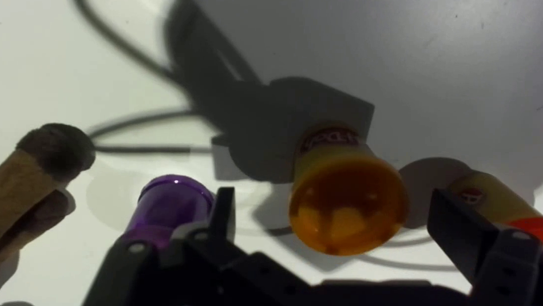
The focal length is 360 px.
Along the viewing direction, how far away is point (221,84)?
7.3 inches
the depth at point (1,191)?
6.8 inches
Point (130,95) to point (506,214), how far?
7.8 inches
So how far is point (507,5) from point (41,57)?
8.8 inches
